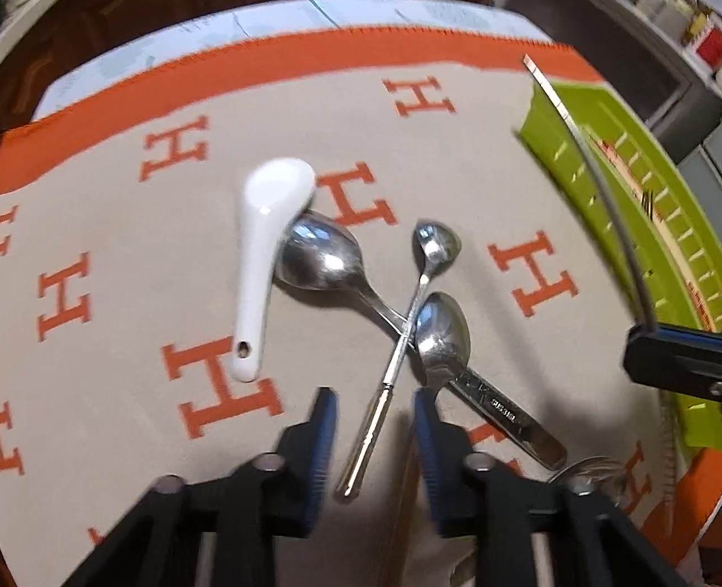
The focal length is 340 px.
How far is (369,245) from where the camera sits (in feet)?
0.564

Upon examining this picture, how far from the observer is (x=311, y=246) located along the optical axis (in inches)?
6.13

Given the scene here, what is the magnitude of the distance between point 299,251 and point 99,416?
0.435ft

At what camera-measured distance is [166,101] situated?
0.655 feet

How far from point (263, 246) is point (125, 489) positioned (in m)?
0.138

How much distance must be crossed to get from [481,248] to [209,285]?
5.61 inches

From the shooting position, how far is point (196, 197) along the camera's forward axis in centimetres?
17.2

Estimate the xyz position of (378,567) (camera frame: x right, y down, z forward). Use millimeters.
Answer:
(6, 122, 117)

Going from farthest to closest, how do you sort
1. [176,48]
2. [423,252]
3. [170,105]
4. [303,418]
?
[176,48] → [170,105] → [423,252] → [303,418]

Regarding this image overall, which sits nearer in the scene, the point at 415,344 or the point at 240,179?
the point at 415,344

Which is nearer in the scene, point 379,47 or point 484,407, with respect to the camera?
point 484,407

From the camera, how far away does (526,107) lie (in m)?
0.239

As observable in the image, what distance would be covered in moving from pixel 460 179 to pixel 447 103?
78 millimetres

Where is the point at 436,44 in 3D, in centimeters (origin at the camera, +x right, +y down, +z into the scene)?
(6.9, -24.0, 26.0)

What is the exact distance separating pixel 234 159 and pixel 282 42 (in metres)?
0.151

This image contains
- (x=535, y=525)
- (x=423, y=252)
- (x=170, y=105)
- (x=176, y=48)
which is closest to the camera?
(x=535, y=525)

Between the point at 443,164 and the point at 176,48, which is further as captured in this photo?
the point at 176,48

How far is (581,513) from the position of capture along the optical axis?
2.07 inches

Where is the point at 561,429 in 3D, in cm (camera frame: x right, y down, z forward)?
(10.4, 7.1, 14.7)

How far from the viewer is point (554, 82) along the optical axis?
0.190 metres

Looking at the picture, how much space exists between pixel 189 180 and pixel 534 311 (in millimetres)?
209

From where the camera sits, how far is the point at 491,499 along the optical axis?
0.201ft

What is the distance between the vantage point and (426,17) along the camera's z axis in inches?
11.78
